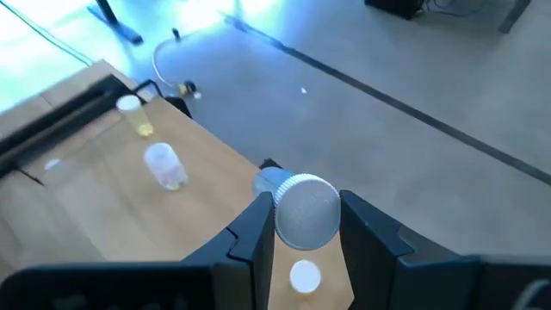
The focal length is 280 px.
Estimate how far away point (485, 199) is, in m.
1.367
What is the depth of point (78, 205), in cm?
33.9
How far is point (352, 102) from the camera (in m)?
1.754
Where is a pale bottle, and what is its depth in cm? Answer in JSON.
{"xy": [303, 207], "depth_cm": 9.4}
